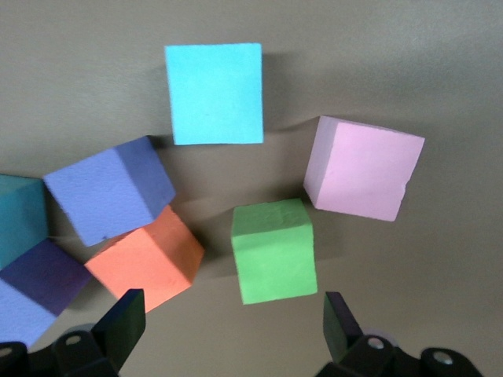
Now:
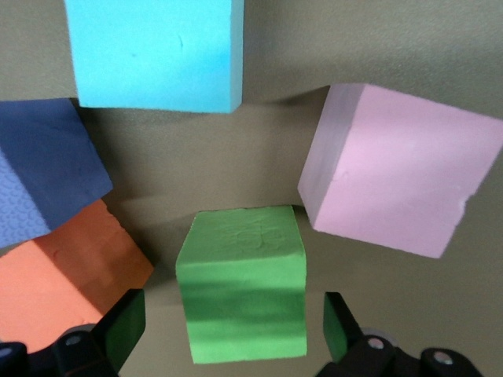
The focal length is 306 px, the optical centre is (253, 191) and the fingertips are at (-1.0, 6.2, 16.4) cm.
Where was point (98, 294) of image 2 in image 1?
[179, 262]
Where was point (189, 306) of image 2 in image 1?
[241, 264]
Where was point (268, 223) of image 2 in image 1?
[285, 209]
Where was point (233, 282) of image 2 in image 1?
[268, 245]
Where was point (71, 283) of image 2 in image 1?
[164, 254]
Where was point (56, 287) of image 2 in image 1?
[155, 257]
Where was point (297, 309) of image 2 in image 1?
[309, 260]
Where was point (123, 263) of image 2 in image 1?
[187, 245]
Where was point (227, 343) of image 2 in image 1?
[264, 288]
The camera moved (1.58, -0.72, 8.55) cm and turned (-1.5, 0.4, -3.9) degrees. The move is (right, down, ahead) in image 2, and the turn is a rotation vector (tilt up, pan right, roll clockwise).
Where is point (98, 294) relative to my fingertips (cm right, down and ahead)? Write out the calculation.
Match in image 1: (179, 262)
Lens distortion: small
Corrected for the turn = (179, 262) rotated by (1.5, -0.4, 3.9) degrees = (173, 248)
Disparity in x = 173 - 98 = 75 px
Pixels from centre = 173 - 253 = -80 px
Depth = (focal length × move right - pixels from centre × move ahead) / disparity = (306 × 1.58 - (-80) × 8.55) / 75 = (483.48 - (-684)) / 75 = 1167.48 / 75 = 15.6 cm
Right of the camera = (x - centre x) × depth / focal length = (98 - 253) × 15.6 / 306 = -7.9 cm
Down from the camera = (y - centre y) × depth / focal length = (294 - 191) × 15.6 / 306 = 5.3 cm
From the fingertips = (right, down, depth) - fingertips = (-7.9, 5.3, 15.6) - (-1.0, 6.2, 16.4) = (-6.9, -0.9, -0.8) cm
If I closed now, would that point be between the fingertips? no
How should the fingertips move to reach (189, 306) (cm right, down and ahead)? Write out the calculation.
Match in image 1: (241, 264)
Lens distortion: small
Corrected for the turn = (241, 264) rotated by (1.5, -0.4, 3.9) degrees = (234, 255)
Disparity in y = 255 - 306 = -51 px
Pixels from centre = 255 - 191 = 64 px
Depth = (focal length × move down - pixels from centre × move ahead) / disparity = (306 × (-0.72) - 64 × 8.55) / (-51) = (-220.32 - 547.2) / (-51) = -767.52 / (-51) = 15.0 cm
Right of the camera = (x - centre x) × depth / focal length = (189 - 253) × 15.0 / 306 = -3.1 cm
Down from the camera = (y - centre y) × depth / focal length = (306 - 191) × 15.0 / 306 = 5.6 cm
From the fingertips = (right, down, depth) - fingertips = (-3.1, 5.6, 15.0) - (-1.0, 6.2, 16.4) = (-2.1, -0.6, -1.4) cm
If I closed now, would that point be between the fingertips? maybe
